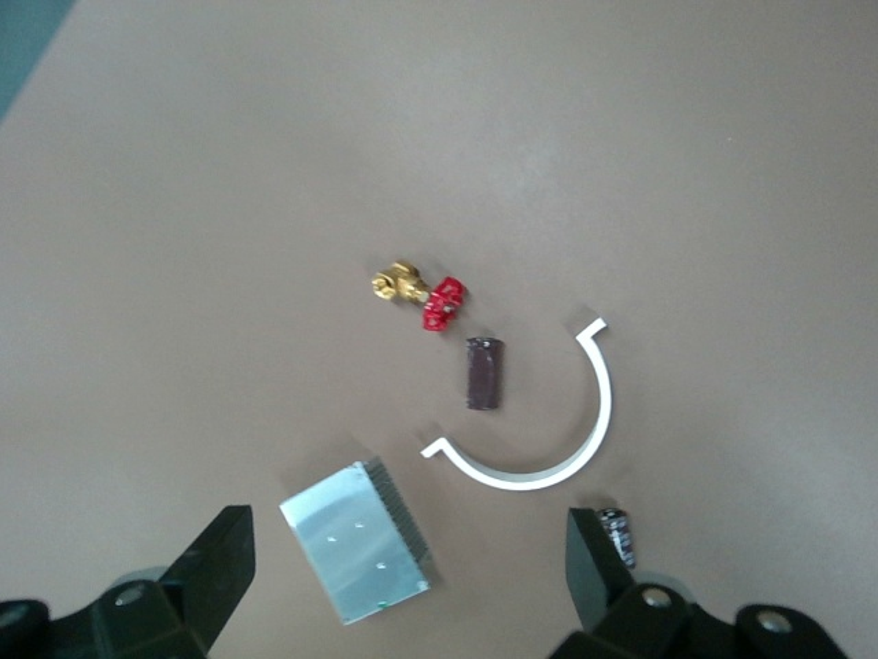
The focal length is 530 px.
Query: A caption banner slides in from one edge of the photo. From which edge, bottom or top, must it come to cover the electrolytic capacitor seen at 620,527 before the larger brown capacitor seen at 483,349?
A: bottom
B: top
Result: A
Query: If the photo were mistakenly rotated 180 degrees and then flipped left-to-right, which side of centre would the electrolytic capacitor seen at 620,527 be on, right or left?
A: left
B: right
Result: B
Query: Should I tell a person facing the camera to turn to their left from the larger brown capacitor seen at 483,349 to find the electrolytic capacitor seen at 620,527?
A: no
B: yes
Result: B
